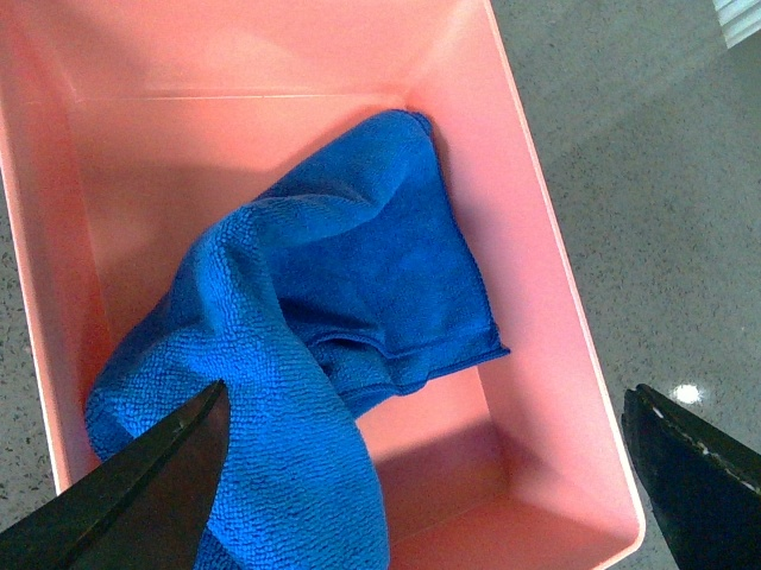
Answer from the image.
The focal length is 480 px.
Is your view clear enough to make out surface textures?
Yes, the image is reasonably sharp and well lit, though somewhat grainy.
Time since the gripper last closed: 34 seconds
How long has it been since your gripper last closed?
It has been 34 seconds since my gripper last closed.
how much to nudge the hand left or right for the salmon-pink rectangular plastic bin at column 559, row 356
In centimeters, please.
right by 8.4 centimeters
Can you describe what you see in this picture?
A crumpled blue cloth lies inside a salmon-pink bin on a speckled grey surface, with two dark gripper fingers at the lower edges of the view.
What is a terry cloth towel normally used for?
Drying or wiping things.
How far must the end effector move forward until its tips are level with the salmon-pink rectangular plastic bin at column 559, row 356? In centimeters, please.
11.9 centimeters
